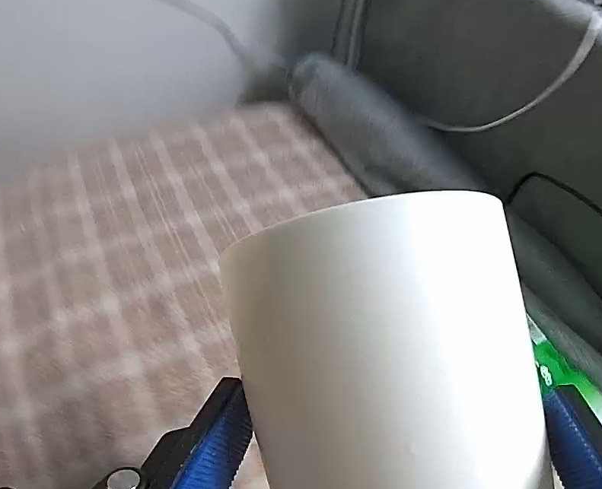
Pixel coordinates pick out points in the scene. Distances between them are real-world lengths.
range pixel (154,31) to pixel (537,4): 32 centimeters
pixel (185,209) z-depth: 35 centimeters
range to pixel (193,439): 9 centimeters
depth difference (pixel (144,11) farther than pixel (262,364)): 28 centimeters
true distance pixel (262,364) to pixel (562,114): 26 centimeters
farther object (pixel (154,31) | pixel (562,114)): Pixel (154,31)
